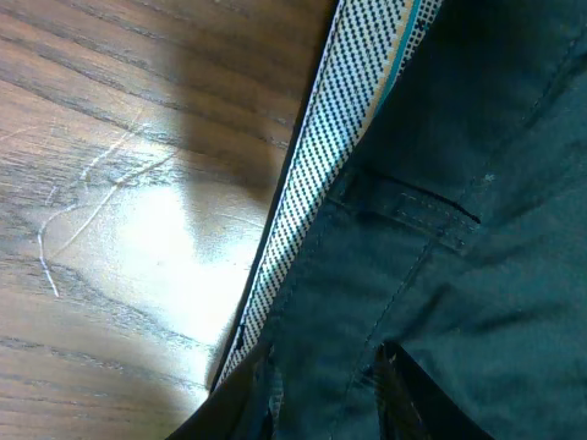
The black garment near <509, 251> on the left side of the tool?
[A] Yes
[B] No

B

What's the approach distance from the fingertips to the black garment near <509, 251>?
[A] 1.4 centimetres
[B] 2.7 centimetres
[C] 5.3 centimetres

C

